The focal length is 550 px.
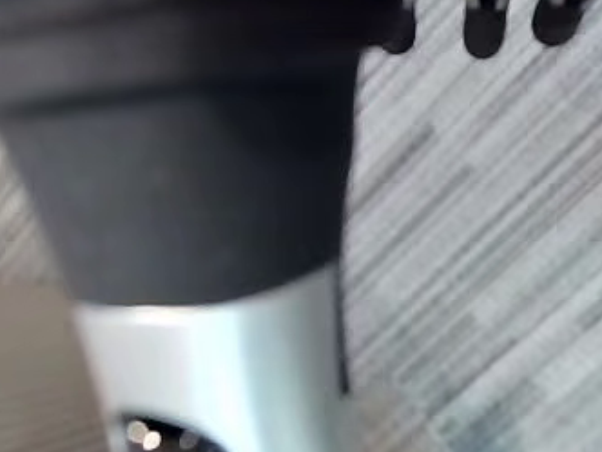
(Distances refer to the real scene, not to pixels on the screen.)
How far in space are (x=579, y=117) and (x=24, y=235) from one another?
35.02 inches

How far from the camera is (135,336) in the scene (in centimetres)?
7.3

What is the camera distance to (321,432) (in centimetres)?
7.4

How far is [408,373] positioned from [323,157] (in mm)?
587

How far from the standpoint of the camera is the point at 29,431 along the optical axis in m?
0.651

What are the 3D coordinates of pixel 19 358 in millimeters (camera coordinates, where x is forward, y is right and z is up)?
(704, -315, -148)

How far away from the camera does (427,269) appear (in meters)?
0.601

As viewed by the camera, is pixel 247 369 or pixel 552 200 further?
pixel 552 200

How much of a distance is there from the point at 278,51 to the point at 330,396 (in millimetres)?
46

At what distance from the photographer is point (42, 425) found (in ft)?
2.181

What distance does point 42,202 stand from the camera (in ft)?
0.218

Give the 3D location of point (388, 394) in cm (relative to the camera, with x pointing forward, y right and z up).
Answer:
(62.5, 10.1, -18.9)

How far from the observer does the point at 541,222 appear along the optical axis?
0.533 metres

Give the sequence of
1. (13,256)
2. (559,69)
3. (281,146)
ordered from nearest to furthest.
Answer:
(281,146), (559,69), (13,256)

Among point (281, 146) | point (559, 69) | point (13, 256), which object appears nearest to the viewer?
point (281, 146)

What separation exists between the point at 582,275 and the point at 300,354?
52.3cm

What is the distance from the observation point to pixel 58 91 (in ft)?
0.191

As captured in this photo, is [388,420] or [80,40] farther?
[388,420]

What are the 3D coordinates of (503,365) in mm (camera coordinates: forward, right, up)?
(554, 210, -146)

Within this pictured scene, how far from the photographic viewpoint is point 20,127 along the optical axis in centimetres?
6.2

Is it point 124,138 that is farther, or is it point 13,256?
point 13,256

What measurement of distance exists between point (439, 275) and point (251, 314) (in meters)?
0.551
